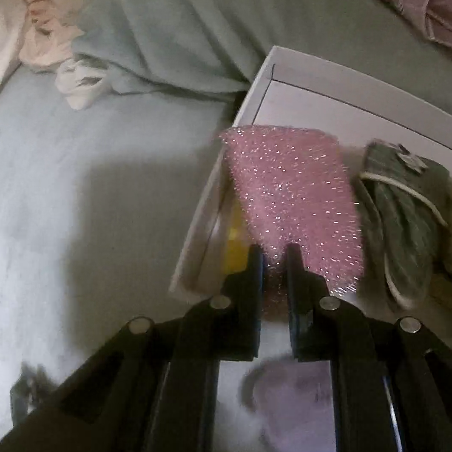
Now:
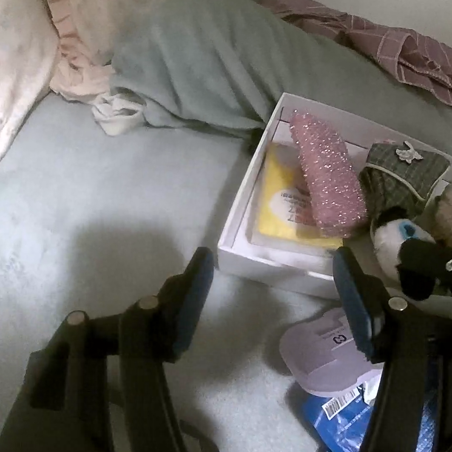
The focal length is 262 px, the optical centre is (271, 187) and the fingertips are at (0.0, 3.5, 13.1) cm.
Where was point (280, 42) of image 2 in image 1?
out of view
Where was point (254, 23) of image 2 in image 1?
out of view
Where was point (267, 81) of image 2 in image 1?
[254, 32]
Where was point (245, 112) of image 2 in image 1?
[227, 70]
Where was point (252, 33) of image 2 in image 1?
out of view
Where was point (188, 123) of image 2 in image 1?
[159, 86]
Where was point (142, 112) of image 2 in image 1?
[107, 79]
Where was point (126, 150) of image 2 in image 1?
[90, 129]
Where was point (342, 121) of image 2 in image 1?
[350, 82]
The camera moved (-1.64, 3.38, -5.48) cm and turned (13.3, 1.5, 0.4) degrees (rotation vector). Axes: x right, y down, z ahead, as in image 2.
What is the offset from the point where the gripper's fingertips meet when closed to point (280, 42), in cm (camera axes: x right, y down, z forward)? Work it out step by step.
Match in image 1: out of view, so can't triangulate
Estimated depth ≈ 27.5 cm
Right of the camera ≈ 1.0 cm
Down from the camera ≈ -17.1 cm
From the fingertips = (right, down, depth) − fingertips = (1.0, -17.1, 27.5) − (0.0, 3.5, 13.1) = (1.0, -20.6, 14.4) cm
Between the fingers? no
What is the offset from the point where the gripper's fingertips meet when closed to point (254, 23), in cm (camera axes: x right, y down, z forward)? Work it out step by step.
Match in image 1: out of view, so can't triangulate
Estimated depth ≈ 26.7 cm
Right of the camera ≈ -2.0 cm
Down from the camera ≈ -19.4 cm
From the fingertips = (right, down, depth) − fingertips = (-2.0, -19.4, 26.7) − (0.0, 3.5, 13.1) = (-2.0, -22.9, 13.6) cm
Between the fingers? no
